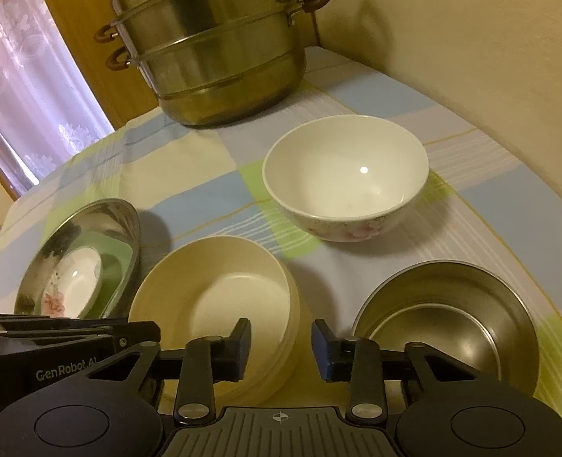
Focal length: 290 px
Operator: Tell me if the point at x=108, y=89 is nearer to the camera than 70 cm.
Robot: Yes.
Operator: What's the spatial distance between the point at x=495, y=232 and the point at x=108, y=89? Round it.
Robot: Straight line: 69 cm.
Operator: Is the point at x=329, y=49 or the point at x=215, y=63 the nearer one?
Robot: The point at x=215, y=63 is closer.
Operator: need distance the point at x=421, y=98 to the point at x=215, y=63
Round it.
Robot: The distance is about 29 cm.
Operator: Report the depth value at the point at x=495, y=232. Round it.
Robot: 21 cm, roughly.
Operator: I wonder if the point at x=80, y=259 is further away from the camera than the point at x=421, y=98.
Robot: No.
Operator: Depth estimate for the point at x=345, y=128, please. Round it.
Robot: Looks like 25 cm.
